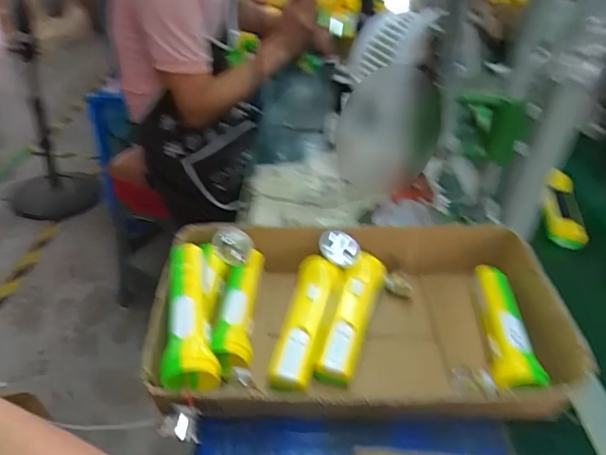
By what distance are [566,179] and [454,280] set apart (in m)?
0.369

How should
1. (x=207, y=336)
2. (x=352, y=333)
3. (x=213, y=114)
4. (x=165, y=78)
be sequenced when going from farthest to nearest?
(x=213, y=114), (x=165, y=78), (x=352, y=333), (x=207, y=336)

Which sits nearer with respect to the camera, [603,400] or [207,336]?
[207,336]

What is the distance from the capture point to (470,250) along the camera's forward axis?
0.617 meters

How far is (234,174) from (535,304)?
2.613ft

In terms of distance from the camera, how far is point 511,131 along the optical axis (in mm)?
638

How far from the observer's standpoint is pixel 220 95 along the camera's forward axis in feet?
3.668

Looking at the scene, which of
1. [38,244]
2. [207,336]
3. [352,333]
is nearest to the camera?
[207,336]

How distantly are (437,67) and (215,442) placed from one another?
0.539 metres

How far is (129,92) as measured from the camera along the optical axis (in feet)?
3.740

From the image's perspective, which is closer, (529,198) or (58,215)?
(529,198)

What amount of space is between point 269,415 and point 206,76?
0.781m

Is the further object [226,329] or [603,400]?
[603,400]

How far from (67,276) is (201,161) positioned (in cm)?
92.4

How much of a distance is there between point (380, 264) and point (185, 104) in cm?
77.0

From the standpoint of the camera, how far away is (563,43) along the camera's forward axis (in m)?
0.589

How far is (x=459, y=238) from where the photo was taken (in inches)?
24.02

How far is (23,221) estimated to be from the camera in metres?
2.001

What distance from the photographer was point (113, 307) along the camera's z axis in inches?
61.55

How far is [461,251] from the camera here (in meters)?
0.618

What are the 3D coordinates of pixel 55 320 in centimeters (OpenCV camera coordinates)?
(-83.0, 31.1, 156.4)

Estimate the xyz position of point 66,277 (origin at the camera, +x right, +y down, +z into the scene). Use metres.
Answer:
(-0.871, 0.182, 1.717)

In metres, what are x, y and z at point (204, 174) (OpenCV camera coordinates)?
(-0.241, -0.130, 1.145)
